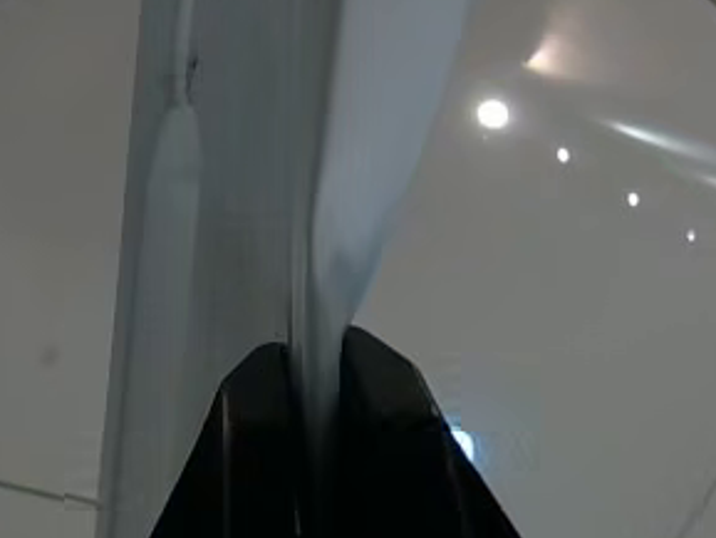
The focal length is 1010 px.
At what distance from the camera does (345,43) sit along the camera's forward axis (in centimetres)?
8.6

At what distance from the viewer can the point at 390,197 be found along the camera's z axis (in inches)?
3.50

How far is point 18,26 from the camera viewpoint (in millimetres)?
587

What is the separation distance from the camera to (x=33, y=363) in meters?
0.669

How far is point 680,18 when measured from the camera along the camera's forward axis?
0.817 meters

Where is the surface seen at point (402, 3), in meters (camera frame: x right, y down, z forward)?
(0.004, -0.023, 0.088)

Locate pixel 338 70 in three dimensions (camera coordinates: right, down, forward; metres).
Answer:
(-0.002, -0.017, 0.086)

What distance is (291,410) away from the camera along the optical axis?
0.085 meters

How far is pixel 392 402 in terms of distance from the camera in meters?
0.084

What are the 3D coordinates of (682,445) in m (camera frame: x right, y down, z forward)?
(0.288, 0.156, 0.950)

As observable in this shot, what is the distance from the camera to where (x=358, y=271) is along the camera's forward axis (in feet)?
0.289

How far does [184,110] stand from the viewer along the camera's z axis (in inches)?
7.24
